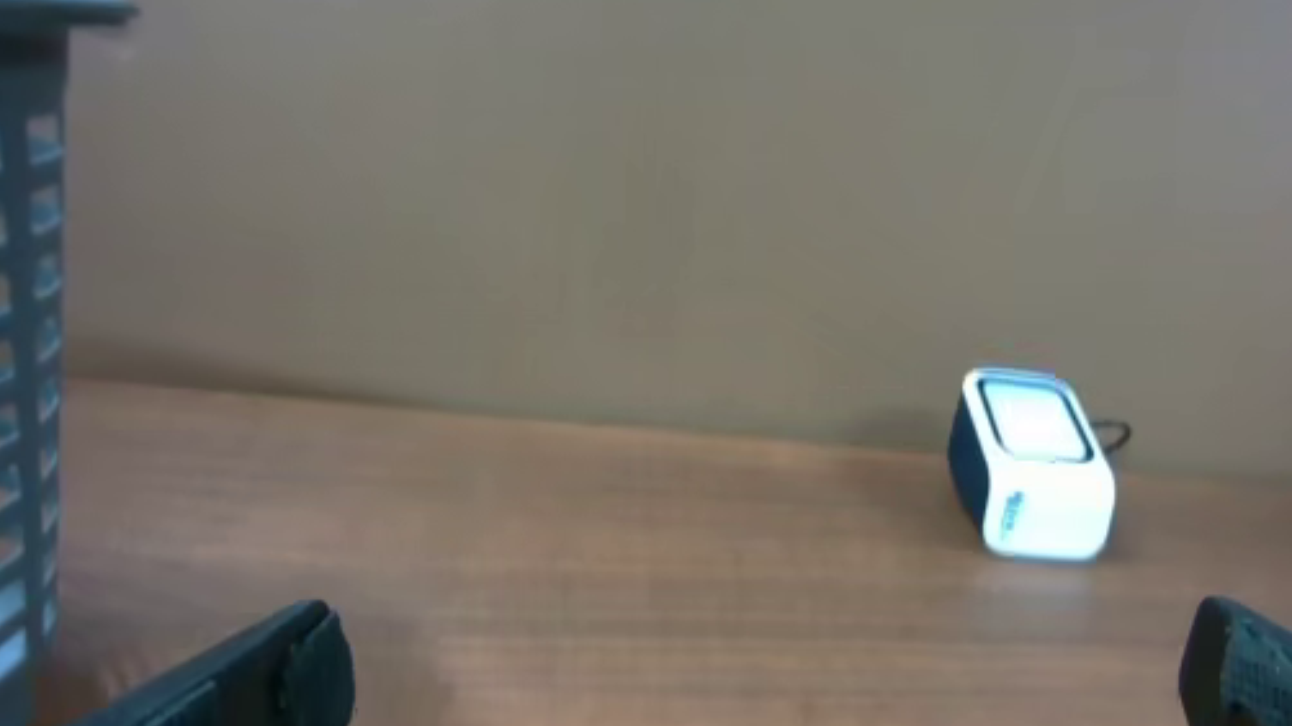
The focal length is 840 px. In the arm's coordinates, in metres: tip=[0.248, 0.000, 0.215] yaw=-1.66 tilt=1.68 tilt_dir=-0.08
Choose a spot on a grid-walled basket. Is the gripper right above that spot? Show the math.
Grid-walled basket: pixel (14, 14)
Spot straight below the gripper: below the picture
Gap right in the picture ≈ -0.223 m
Gap up in the picture ≈ 0.176 m
Picture right, in the arm's axes = (cos(yaw), sin(yaw)) = (cos(-1.66), sin(-1.66)) = (-0.089, -0.996)
Picture up, in the arm's axes = (-sin(yaw), cos(yaw)) = (0.996, -0.089)
Move = gap right × picture right + gap up × picture up = -0.223 × (-0.089, -0.996) + 0.176 × (0.996, -0.089) = (0.195, 0.206) m
Goal = tip + move = (0.248, 0.000) + (0.195, 0.206) = (0.443, 0.206) m
Distance to move = √(0.195² + 0.206²) = 0.284 m
Lined up (within 0.02 m)? 0.284 ≥ 0.02, so no
